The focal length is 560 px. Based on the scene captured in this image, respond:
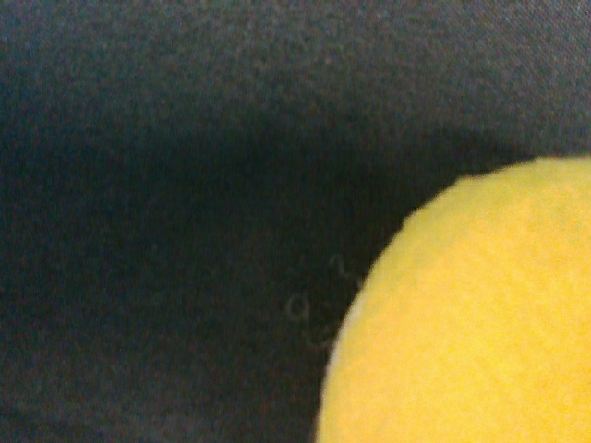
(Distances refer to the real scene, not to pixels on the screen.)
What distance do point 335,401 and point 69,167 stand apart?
2.50 inches

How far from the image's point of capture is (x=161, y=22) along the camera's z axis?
98 millimetres

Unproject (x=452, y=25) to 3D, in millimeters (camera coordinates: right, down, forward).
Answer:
(27, -34, 97)

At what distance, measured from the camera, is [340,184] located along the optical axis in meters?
0.10

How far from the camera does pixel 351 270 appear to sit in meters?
0.10

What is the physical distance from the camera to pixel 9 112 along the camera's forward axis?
0.10m

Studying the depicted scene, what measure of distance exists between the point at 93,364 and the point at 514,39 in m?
0.09

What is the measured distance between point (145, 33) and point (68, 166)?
2.7 centimetres

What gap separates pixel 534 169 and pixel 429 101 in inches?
1.55

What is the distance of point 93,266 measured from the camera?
98 millimetres

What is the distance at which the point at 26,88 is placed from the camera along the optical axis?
0.10m

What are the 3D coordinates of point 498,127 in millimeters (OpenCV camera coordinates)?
(35, -16, 97)

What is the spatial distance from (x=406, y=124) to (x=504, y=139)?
1.7 cm

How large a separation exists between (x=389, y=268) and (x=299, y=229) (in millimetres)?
35

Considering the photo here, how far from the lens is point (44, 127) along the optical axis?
0.10 meters

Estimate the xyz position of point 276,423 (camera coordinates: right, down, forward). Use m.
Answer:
(-0.003, 0.035, 0.098)

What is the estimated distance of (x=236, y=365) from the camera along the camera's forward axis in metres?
0.10

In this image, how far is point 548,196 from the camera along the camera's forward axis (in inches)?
2.11
